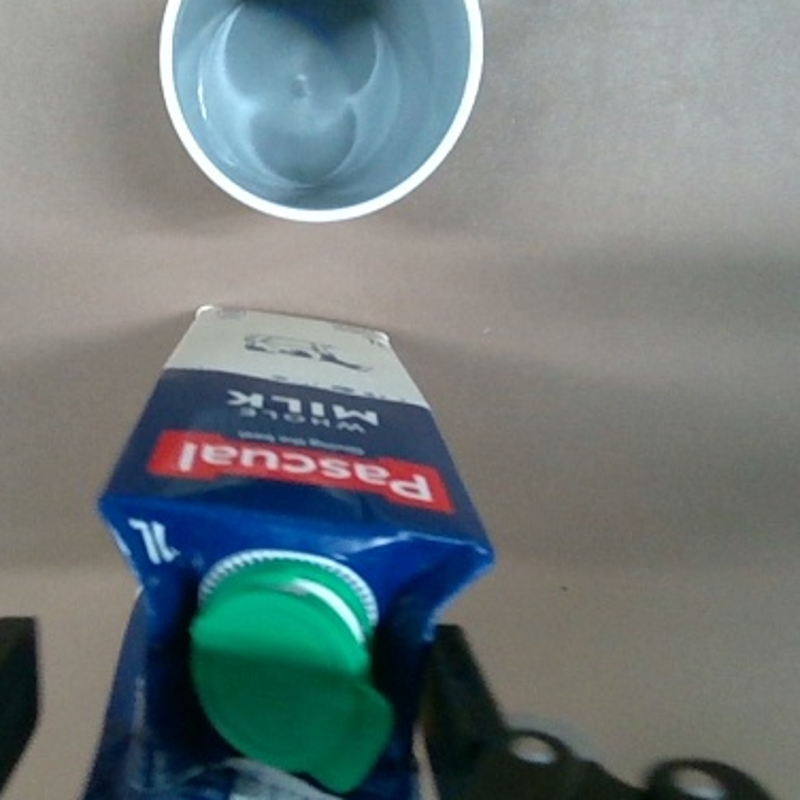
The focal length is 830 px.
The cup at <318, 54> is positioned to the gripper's right.
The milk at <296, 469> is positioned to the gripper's right.
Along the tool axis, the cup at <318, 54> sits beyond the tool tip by 0.146 meters.
